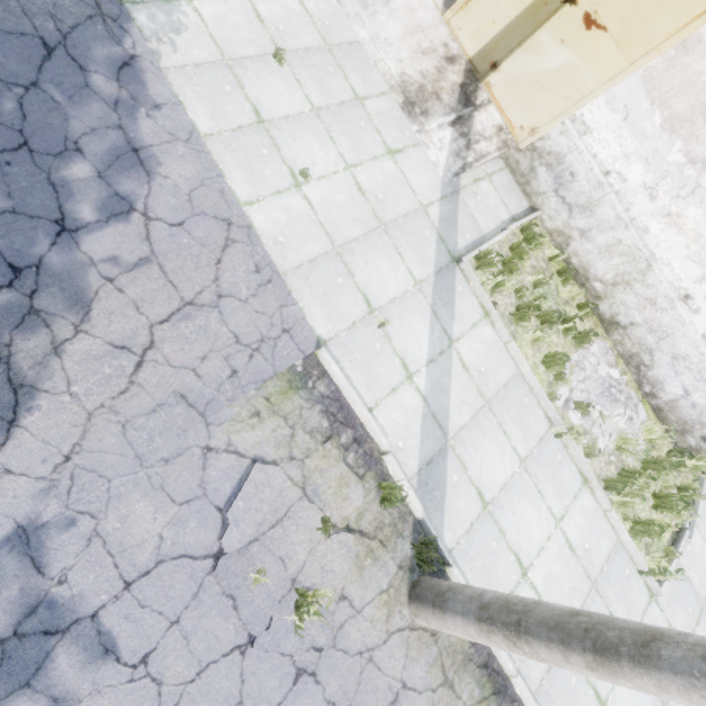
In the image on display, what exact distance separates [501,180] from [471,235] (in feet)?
5.62

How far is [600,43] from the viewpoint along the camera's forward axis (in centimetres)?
753

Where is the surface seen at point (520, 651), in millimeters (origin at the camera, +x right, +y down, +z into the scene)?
(1450, 2603, 4876)

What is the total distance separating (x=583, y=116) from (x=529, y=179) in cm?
138

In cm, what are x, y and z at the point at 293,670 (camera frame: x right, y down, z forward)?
(-61, 304, 518)

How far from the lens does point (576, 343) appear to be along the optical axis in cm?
917

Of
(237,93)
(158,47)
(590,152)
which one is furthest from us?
(590,152)

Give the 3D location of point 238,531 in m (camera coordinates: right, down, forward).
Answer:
(-1.16, 1.74, 5.12)

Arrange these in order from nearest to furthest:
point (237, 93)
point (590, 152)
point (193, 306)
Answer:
point (193, 306) → point (237, 93) → point (590, 152)

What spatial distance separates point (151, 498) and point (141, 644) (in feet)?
3.83

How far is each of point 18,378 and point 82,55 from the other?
378 centimetres

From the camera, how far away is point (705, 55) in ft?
22.6

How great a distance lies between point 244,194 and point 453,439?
4248 mm

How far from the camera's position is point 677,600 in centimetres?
892

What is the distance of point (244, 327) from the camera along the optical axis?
5672 millimetres

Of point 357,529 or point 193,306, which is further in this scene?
point 357,529

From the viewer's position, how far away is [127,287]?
197 inches

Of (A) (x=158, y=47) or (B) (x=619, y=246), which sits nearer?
(A) (x=158, y=47)

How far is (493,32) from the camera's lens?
8388mm

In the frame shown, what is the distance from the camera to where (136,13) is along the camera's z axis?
5758mm

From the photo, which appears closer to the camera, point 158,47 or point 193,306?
point 193,306

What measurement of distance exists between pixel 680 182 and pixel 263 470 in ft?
24.6

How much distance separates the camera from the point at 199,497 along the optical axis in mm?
5005
